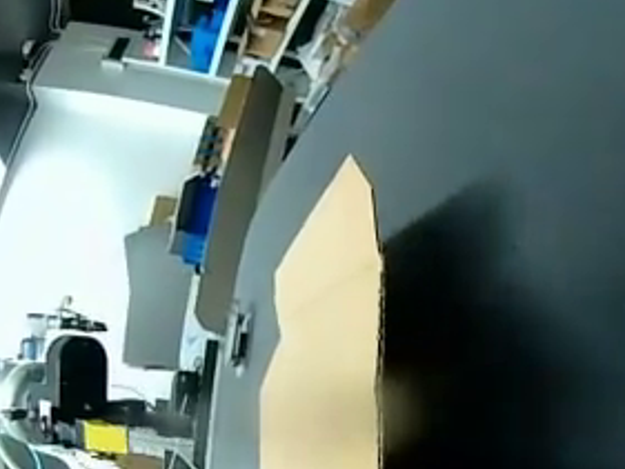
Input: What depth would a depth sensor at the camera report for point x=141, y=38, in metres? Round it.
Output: 3.6 m.
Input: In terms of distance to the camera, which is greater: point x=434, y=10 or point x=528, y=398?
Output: Point x=434, y=10.
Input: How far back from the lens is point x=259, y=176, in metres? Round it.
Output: 2.2 m.
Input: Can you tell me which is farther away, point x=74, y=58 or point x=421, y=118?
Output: Point x=74, y=58.
